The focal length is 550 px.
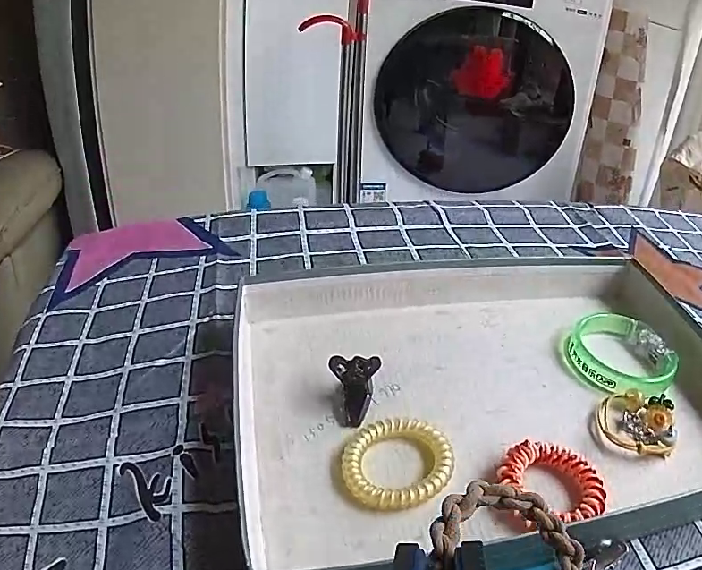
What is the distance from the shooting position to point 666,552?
20.9 cm

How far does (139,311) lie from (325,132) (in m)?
1.045

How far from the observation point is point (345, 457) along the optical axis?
0.255 metres

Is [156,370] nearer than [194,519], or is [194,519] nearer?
[194,519]

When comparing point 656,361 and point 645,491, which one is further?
point 656,361

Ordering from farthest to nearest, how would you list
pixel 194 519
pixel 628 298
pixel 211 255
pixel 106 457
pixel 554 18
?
pixel 554 18 → pixel 211 255 → pixel 628 298 → pixel 106 457 → pixel 194 519

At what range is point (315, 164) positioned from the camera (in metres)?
1.398

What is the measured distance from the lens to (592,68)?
1241mm

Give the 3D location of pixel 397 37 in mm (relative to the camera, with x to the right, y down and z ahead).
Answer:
(84, -582, 1194)

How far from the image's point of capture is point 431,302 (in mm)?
378

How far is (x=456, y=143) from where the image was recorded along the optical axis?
1329 millimetres

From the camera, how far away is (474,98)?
127.1 cm

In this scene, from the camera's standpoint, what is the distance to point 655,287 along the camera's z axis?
1.182 feet

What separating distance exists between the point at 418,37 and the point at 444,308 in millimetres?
1016

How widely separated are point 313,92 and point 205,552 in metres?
1.223

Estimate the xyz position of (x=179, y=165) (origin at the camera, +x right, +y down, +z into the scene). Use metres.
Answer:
(-0.342, -0.249, 1.053)

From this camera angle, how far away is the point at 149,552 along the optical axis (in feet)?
0.720

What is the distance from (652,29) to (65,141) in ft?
4.865

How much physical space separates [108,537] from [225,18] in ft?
3.047

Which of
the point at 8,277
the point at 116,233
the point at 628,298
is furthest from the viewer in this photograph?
the point at 8,277

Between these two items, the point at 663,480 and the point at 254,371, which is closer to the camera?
the point at 663,480

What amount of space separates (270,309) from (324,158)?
1.081 m

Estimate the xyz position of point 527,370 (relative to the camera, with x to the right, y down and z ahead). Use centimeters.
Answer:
(10.7, 5.0, 32.0)
